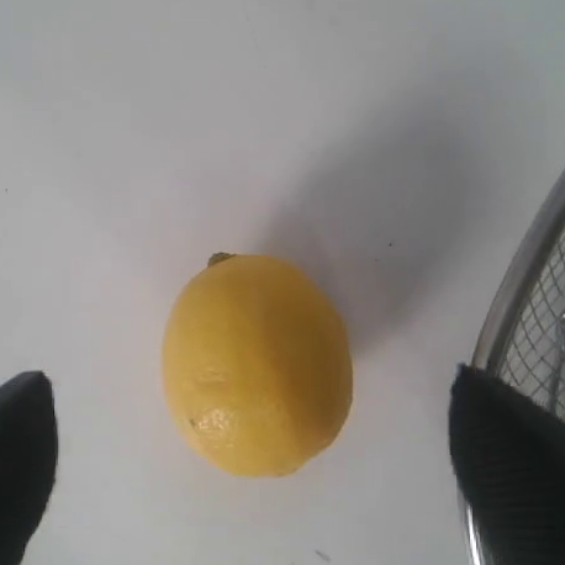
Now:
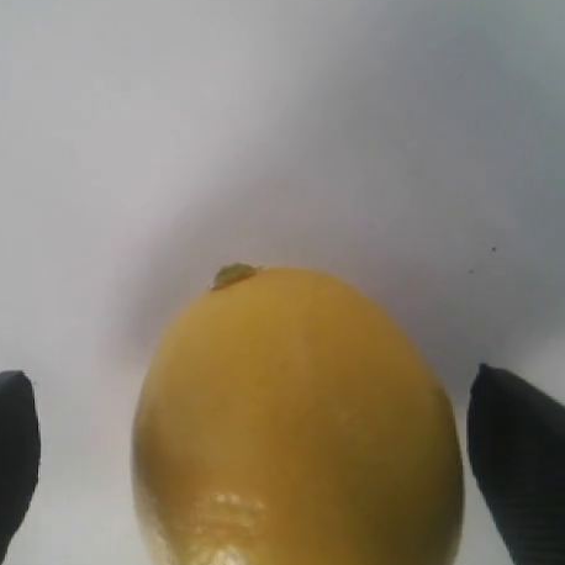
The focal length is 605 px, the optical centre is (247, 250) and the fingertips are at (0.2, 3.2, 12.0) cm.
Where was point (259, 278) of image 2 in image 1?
[233, 259]
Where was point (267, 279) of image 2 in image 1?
[237, 260]
